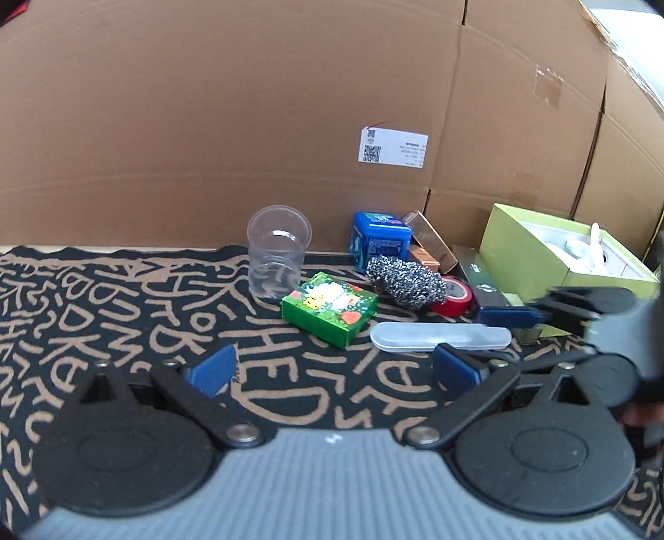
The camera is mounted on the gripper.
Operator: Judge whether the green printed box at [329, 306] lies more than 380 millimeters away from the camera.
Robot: no
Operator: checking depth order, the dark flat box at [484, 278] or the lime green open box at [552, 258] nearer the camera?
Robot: lime green open box
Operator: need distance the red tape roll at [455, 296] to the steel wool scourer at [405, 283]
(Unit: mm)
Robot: 60
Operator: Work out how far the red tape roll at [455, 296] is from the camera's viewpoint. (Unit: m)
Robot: 0.292
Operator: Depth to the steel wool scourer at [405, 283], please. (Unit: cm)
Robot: 27.6
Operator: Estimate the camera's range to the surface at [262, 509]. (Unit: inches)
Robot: 1.5
